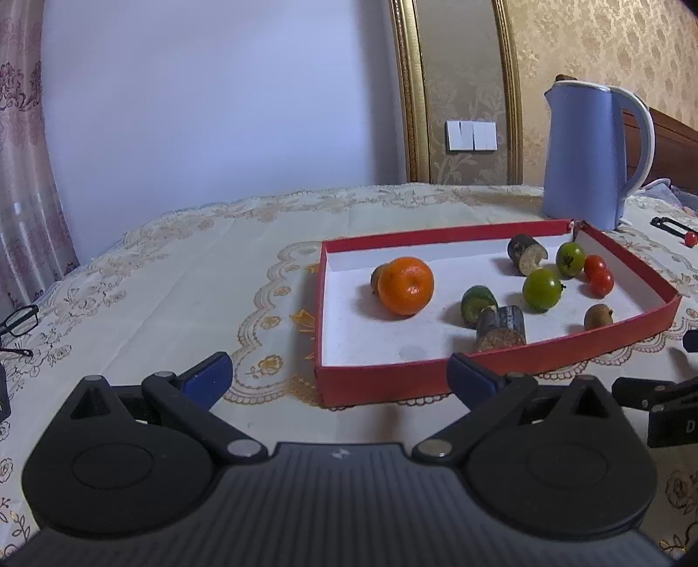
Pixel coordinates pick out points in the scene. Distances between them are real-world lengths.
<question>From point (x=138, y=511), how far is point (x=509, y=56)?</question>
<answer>Around 1188 millimetres.</answer>
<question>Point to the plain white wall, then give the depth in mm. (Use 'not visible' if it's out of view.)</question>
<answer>(x=210, y=96), 825 millimetres</answer>
